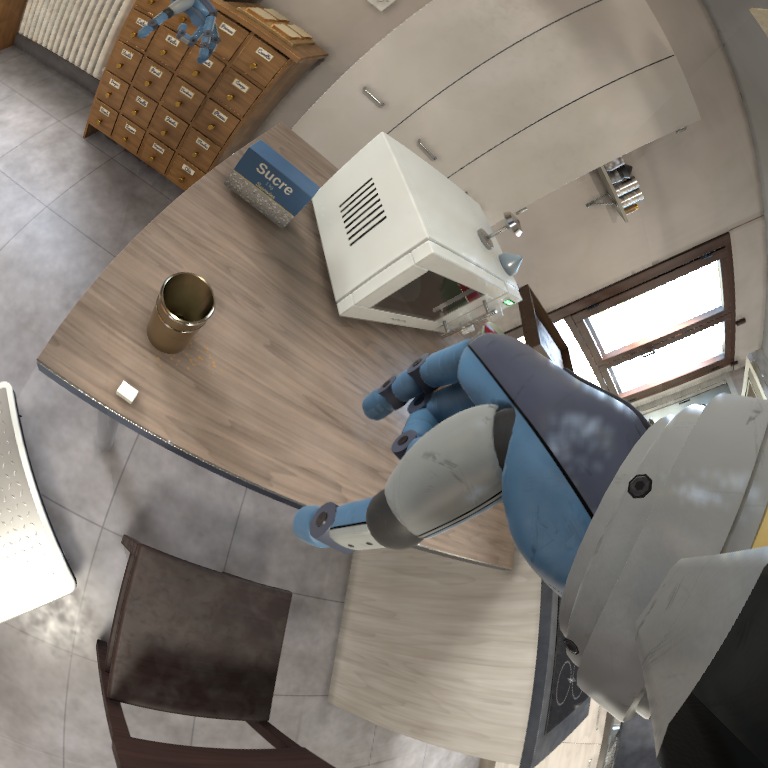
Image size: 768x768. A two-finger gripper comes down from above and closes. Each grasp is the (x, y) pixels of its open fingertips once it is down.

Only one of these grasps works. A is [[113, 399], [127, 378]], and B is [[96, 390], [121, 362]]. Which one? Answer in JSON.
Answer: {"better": "A", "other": "misses"}

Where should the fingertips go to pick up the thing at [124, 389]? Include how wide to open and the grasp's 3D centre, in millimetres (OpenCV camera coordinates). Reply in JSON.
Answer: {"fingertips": [[119, 405], [134, 382]], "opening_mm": 40, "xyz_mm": [-338, 13, 380]}

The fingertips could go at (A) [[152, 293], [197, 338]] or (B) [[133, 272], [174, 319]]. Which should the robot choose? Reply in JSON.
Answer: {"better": "A", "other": "slips"}

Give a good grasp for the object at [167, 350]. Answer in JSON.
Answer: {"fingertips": [[154, 292], [209, 325]]}

